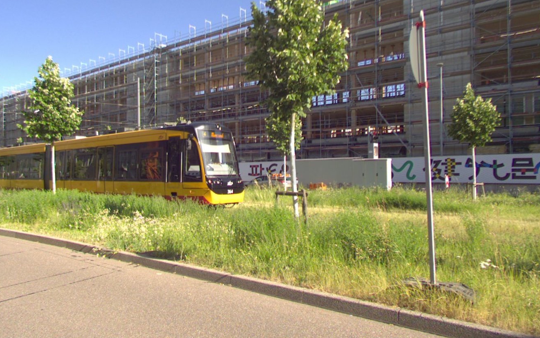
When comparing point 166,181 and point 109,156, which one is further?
point 109,156

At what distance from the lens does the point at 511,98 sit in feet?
123

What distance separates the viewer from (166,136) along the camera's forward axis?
15561 millimetres

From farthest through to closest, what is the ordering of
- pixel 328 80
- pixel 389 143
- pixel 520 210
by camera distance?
pixel 389 143 > pixel 520 210 > pixel 328 80

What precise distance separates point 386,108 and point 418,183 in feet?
39.5

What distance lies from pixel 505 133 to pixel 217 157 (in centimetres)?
3082

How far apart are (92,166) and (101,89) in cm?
5991

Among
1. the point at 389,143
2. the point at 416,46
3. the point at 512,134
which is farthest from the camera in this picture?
the point at 389,143

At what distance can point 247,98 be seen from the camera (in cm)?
5672

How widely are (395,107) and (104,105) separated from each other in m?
50.3

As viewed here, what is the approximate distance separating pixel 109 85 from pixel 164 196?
217ft

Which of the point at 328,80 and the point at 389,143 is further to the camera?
the point at 389,143

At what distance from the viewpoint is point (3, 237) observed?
835 centimetres

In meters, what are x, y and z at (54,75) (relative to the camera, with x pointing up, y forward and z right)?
(3.27, 13.76, -7.72)

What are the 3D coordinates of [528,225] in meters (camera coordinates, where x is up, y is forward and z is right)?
(-1.41, 11.49, 6.59)

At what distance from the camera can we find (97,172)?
19289 millimetres

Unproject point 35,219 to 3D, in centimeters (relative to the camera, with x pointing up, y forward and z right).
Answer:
(-130, 1013, -621)

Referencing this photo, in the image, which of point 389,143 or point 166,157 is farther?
point 389,143

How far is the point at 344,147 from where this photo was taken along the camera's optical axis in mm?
44041

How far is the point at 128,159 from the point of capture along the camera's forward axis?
16998mm

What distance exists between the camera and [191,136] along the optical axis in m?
15.7

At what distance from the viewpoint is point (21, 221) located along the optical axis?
10358mm

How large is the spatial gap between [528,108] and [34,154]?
38270 millimetres
